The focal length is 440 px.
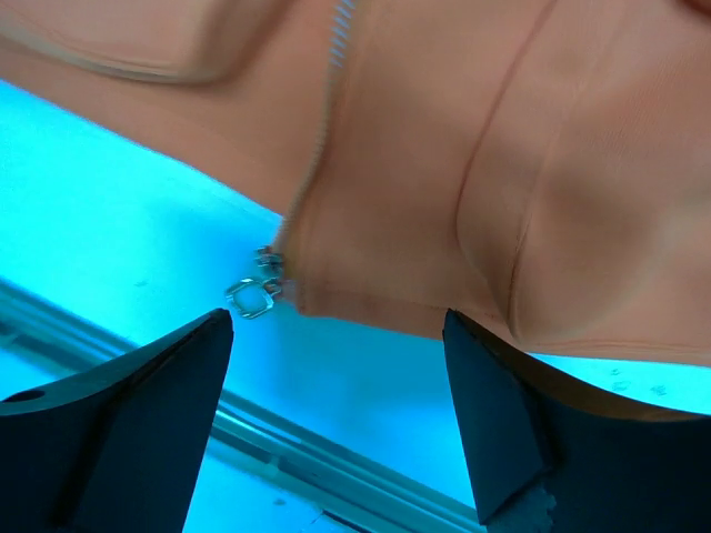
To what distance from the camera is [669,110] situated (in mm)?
131

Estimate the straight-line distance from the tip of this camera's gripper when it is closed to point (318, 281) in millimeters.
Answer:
35

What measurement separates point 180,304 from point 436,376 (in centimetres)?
12.1

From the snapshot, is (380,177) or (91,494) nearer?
(91,494)

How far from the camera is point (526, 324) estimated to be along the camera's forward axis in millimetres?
153

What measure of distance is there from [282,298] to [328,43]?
3.96 inches

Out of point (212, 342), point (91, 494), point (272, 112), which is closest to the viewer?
point (91, 494)

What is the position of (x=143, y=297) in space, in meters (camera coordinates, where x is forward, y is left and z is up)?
(0.201, 0.099, -0.011)

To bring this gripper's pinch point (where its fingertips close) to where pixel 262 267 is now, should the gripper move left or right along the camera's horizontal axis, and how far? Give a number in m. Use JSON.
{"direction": "left", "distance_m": 0.033}

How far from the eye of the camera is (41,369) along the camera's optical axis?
0.229 meters

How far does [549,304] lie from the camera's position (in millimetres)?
149

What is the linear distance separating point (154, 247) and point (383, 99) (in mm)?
117

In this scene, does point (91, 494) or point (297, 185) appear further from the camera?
point (297, 185)

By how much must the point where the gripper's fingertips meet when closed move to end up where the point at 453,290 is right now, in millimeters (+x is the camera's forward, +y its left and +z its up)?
(23, -45, 10)

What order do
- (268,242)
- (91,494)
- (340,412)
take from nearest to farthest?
(91,494)
(268,242)
(340,412)

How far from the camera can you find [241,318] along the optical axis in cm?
19.7

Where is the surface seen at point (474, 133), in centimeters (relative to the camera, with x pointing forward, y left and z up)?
(14.4, -4.0, 4.6)

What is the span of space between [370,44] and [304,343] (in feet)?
0.407

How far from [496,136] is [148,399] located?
125mm

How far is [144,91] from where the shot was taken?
15.9 centimetres

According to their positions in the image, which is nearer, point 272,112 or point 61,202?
point 272,112

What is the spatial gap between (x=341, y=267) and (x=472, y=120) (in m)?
0.073

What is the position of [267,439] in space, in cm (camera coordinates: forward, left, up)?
(22.7, 4.6, -8.7)

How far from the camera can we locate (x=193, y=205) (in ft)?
0.583

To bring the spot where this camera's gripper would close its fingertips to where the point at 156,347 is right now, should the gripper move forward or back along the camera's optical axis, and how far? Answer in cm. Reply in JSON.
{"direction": "back", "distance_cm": 4.3}

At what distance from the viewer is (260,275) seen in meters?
0.186

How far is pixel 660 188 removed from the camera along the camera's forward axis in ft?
0.450
